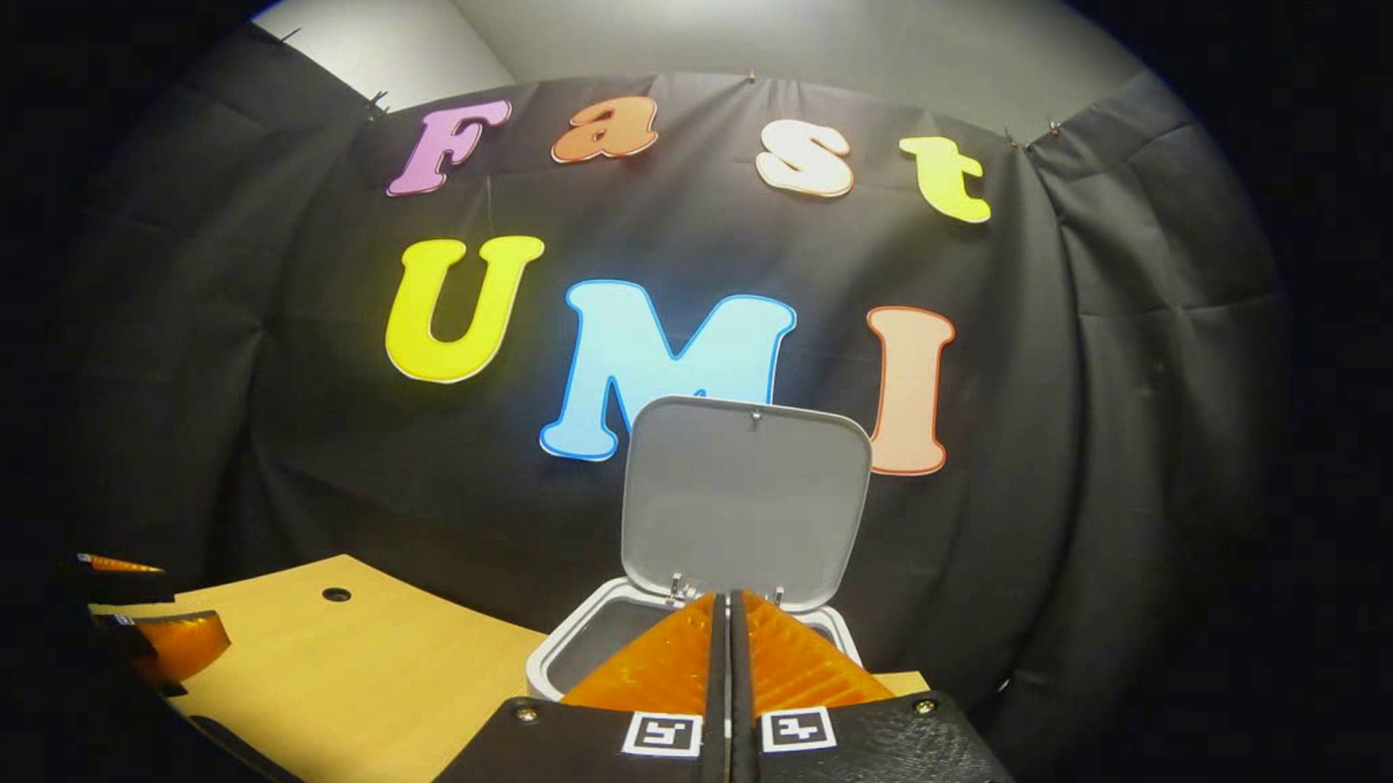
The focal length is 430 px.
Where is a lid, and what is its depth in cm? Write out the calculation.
Position in the image: (748, 471)
Endpoints: (625, 486), (858, 518)
Size in pixels = √((858 - 625)² + (518 - 486)²) = 235 px
Real size ≈ 18.8 cm
Distance = focal length × real size / size in pixels = 430 × 18.8 / 235 = 34.4 cm
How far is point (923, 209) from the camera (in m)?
0.644
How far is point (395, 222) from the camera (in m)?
0.545
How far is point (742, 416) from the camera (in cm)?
31.3
